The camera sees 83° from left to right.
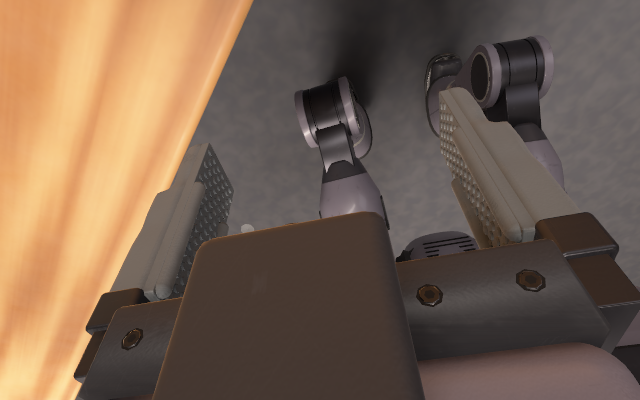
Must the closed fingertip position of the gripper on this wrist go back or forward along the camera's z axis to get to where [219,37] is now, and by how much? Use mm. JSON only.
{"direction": "forward", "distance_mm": 87}

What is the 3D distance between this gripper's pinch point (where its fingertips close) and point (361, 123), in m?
0.684

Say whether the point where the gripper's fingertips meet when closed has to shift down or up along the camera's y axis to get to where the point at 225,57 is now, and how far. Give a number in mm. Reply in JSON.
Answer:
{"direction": "up", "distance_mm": 77}

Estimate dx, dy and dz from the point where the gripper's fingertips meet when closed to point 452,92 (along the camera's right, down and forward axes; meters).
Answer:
(0.047, -0.017, -0.020)

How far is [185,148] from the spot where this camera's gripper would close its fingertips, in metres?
0.189

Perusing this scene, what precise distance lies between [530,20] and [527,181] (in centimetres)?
107.6

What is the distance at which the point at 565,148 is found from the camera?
1.204m

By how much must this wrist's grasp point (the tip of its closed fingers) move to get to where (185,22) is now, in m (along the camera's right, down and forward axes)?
(-0.090, -0.092, 0.080)

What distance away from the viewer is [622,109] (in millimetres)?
1113

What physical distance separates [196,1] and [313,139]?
0.441m

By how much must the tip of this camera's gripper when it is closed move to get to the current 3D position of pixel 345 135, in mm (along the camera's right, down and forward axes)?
(43, -91, 487)

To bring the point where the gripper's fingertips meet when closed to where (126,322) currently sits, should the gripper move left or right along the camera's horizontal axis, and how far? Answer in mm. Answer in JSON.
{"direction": "left", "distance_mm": 45}

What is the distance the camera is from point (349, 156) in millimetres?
648

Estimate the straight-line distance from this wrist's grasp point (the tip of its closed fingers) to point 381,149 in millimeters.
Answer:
1063

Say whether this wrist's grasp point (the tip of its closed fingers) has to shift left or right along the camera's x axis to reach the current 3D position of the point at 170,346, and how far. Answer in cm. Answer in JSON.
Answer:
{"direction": "left", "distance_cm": 2.2}

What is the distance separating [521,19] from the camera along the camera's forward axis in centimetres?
93.4

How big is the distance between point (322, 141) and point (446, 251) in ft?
0.943

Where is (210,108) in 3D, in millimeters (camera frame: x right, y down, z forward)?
(-326, -273, 1080)

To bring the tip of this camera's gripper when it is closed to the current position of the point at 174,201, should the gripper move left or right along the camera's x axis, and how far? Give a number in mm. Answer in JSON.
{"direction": "left", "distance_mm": 53}

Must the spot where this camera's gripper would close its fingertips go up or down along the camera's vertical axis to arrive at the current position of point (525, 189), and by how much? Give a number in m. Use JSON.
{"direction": "down", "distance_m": 0.021}
